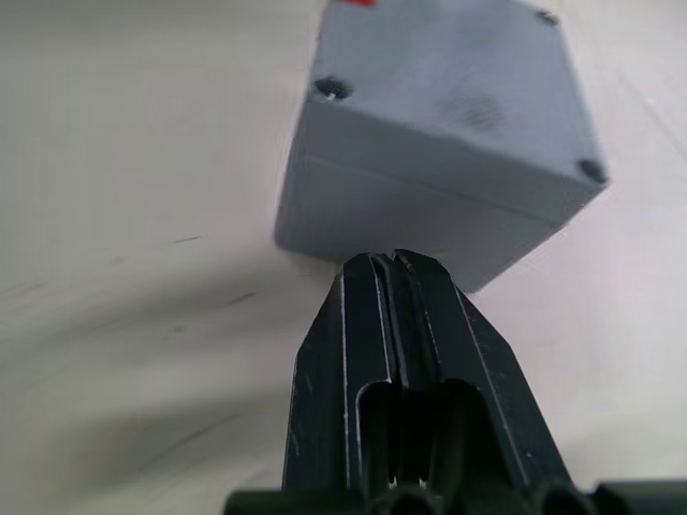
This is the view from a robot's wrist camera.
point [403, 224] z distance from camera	4.0 in
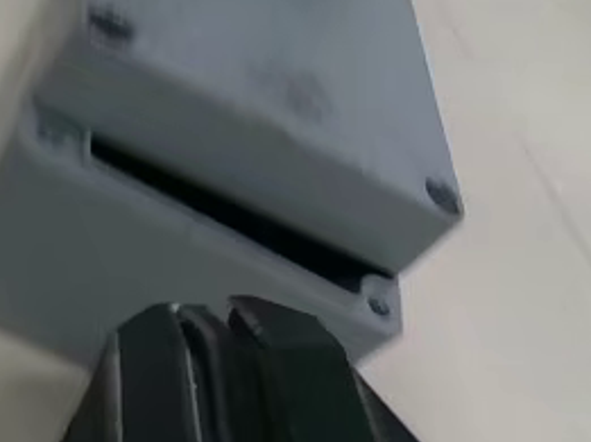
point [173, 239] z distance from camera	5.2 in
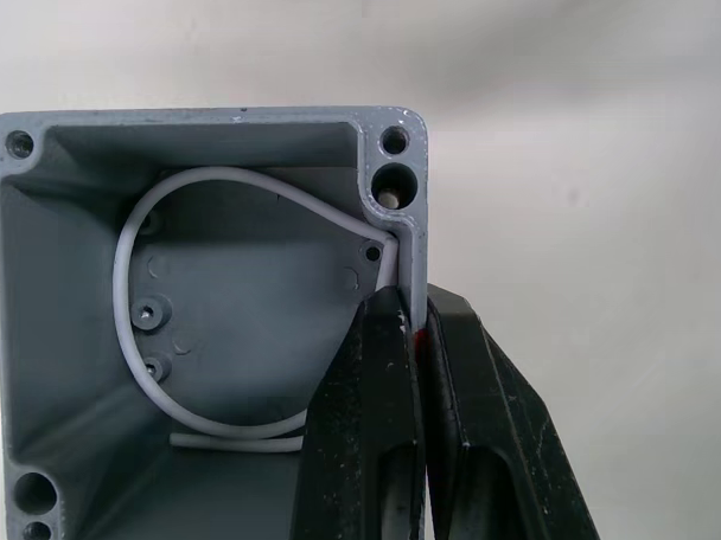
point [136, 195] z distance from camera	4.4 in
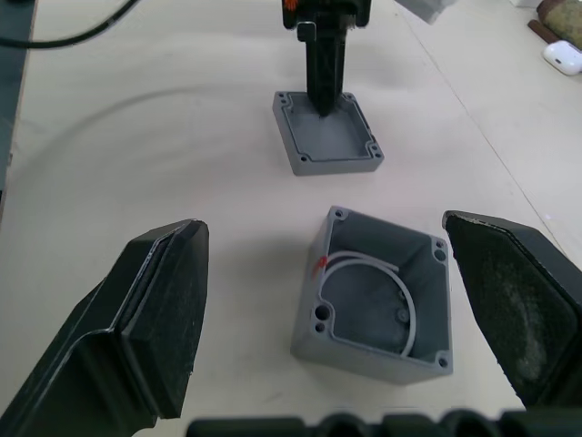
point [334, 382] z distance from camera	7.1 in
